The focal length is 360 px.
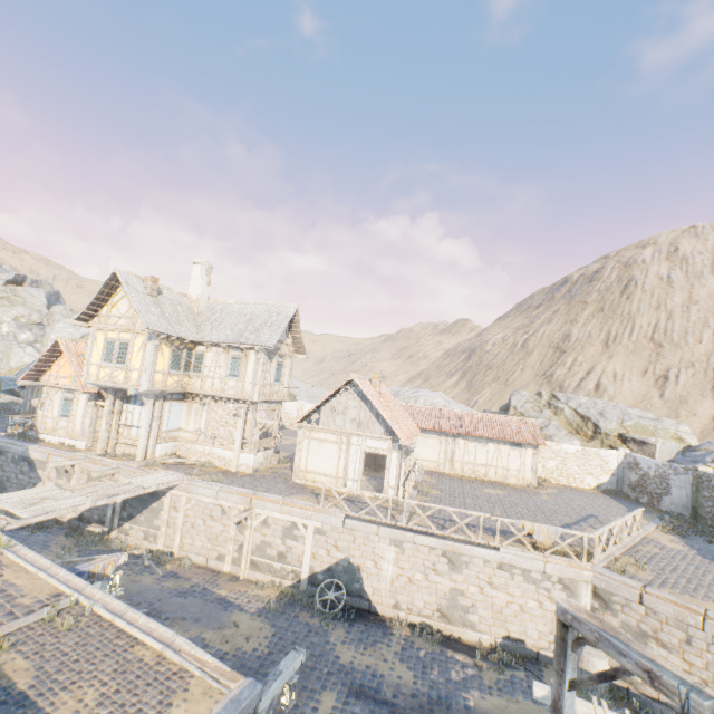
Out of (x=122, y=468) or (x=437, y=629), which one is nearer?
(x=437, y=629)

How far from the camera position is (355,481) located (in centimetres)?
1838

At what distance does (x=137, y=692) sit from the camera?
591 centimetres

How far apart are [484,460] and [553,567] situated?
1298 cm

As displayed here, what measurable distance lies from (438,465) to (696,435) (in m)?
32.1

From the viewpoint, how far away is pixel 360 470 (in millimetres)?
18297

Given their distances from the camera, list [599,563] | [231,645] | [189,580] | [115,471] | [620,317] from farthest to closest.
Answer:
[620,317] → [115,471] → [189,580] → [599,563] → [231,645]

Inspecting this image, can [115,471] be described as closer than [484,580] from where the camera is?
No

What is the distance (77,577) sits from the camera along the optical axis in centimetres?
860

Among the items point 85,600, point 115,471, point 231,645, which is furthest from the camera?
point 115,471

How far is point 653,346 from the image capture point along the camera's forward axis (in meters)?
53.2

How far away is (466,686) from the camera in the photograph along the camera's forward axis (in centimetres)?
1093

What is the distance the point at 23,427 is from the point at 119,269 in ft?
42.9

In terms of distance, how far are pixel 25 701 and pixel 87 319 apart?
59.1ft

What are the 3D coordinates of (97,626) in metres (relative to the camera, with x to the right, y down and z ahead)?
(-5.27, 5.47, 7.25)

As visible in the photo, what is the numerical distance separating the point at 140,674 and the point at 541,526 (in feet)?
41.1

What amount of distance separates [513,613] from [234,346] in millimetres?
17725

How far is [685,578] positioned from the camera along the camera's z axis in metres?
12.7

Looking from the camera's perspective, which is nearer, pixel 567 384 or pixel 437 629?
pixel 437 629

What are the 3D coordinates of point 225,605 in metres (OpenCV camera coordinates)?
(-4.93, 9.34, 13.44)

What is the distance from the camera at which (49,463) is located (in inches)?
672

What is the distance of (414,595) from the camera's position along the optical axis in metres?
13.8

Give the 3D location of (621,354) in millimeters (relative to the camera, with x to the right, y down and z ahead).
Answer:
(40426, -426, 54469)
